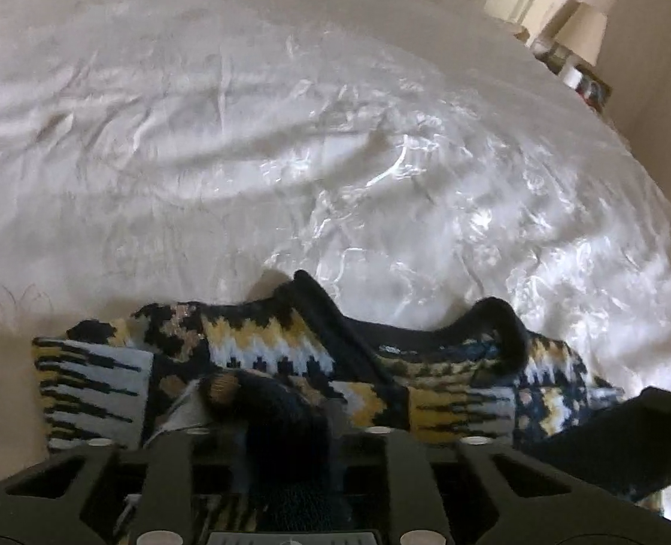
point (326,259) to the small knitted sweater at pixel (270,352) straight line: 10.2 cm.
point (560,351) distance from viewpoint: 34.7 cm.
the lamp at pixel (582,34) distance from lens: 139.8 cm.
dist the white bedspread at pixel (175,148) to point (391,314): 21.2 cm.
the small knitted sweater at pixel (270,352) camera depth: 23.0 cm.
